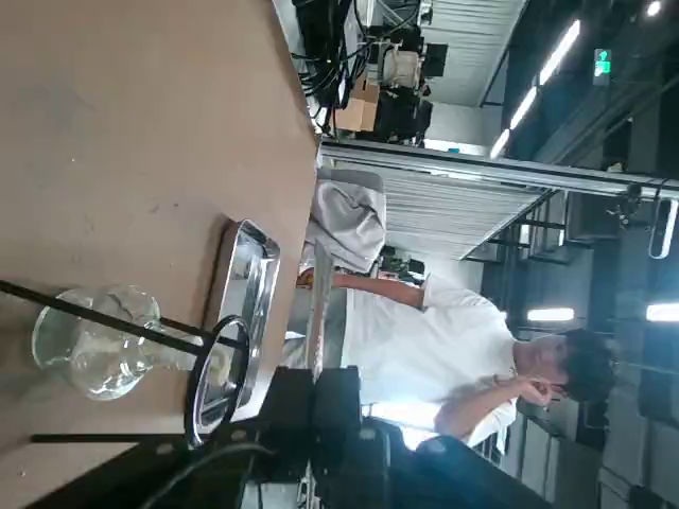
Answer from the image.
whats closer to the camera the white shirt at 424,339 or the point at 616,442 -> white shirt at 424,339
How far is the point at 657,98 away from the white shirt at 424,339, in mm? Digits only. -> 4089
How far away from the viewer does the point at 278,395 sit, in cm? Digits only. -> 12
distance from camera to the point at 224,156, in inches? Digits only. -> 19
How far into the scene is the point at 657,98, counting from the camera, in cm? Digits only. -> 383
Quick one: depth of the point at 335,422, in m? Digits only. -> 0.11
